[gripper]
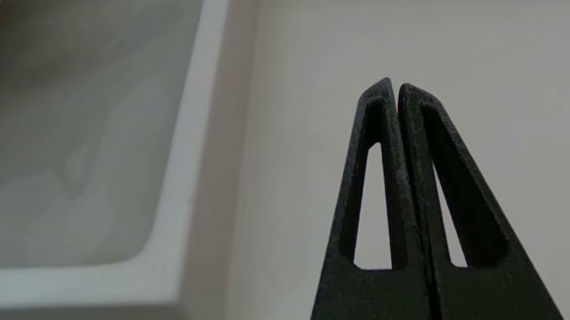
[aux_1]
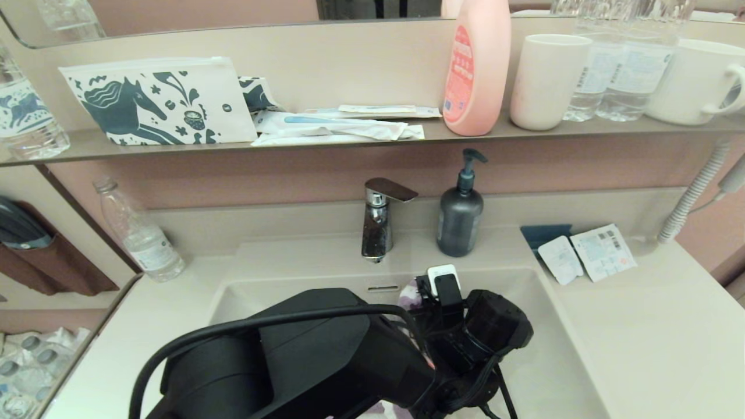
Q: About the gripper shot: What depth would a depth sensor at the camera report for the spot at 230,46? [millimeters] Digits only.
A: 294
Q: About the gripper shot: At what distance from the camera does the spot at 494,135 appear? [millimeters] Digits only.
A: 283
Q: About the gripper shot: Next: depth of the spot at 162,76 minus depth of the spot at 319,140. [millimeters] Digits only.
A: 69
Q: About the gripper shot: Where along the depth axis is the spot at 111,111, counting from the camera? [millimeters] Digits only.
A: 375
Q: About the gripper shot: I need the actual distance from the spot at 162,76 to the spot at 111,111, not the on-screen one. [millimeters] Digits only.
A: 43
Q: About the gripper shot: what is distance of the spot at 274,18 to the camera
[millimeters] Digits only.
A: 357
